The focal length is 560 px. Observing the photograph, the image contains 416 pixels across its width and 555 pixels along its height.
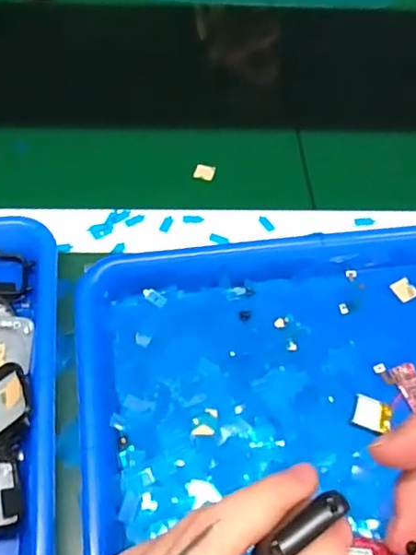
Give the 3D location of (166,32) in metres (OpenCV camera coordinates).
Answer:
(-0.081, -0.477, 1.059)

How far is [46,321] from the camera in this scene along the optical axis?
13.52 inches

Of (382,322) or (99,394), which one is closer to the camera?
(99,394)

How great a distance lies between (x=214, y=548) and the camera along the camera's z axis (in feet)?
0.585

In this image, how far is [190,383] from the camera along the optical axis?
0.350 meters

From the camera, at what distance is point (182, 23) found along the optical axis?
105.8cm

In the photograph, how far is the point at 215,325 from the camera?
37.3 centimetres

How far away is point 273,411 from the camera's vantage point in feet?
1.123

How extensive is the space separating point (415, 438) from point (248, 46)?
3.339 feet

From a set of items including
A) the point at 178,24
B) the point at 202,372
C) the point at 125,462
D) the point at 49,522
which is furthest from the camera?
the point at 178,24

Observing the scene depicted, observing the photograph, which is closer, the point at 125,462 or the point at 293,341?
the point at 125,462

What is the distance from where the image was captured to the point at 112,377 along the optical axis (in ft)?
1.143

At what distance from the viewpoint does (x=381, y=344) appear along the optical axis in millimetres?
378

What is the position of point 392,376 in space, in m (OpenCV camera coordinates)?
(0.117, 0.062, 0.364)

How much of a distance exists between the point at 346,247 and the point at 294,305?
0.060 metres

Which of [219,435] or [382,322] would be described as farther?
[382,322]

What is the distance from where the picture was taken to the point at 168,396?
0.345m

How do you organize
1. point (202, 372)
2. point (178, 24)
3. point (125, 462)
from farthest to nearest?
point (178, 24)
point (202, 372)
point (125, 462)

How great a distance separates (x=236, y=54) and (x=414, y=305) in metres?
0.834

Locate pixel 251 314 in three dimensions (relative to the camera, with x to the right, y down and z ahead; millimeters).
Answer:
(29, 25, 380)

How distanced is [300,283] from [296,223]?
2.38 inches

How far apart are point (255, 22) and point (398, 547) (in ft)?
3.413

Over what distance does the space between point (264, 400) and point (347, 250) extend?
0.424ft
